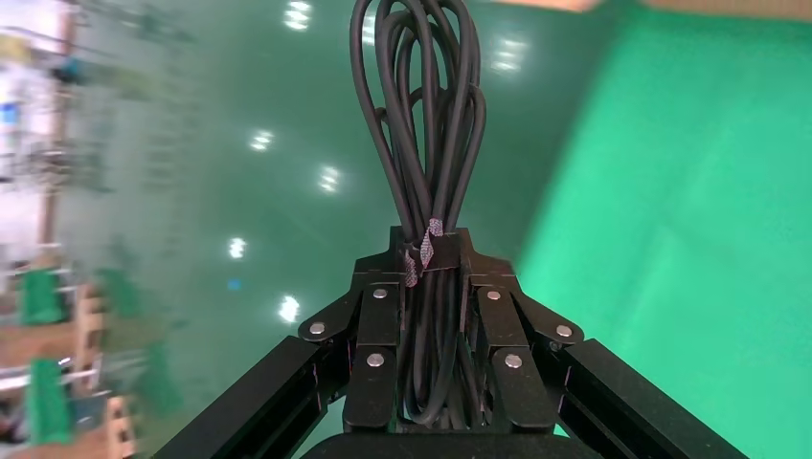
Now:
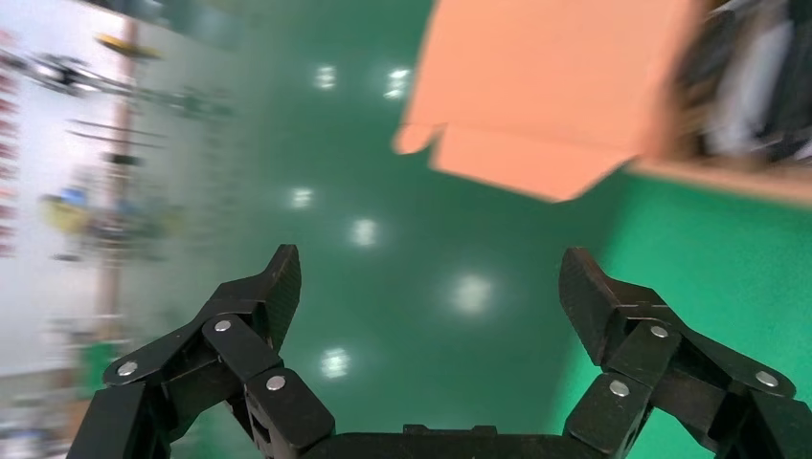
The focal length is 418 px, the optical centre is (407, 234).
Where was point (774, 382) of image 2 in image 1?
on the gripper
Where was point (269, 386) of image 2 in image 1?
on the gripper
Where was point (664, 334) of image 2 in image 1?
on the gripper
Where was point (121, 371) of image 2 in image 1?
on the gripper
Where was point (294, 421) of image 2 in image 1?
on the gripper
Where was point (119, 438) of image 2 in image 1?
on the gripper
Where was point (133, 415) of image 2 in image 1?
on the gripper
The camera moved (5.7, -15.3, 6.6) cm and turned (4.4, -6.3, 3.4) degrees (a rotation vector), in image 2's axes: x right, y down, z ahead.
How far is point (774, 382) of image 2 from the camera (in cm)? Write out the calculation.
Match in image 1: it moves with the camera, so can't triangulate
Depth ≈ 9.0 cm
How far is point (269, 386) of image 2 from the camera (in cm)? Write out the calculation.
Match in image 1: it moves with the camera, so can't triangulate
Depth ≈ 8.6 cm
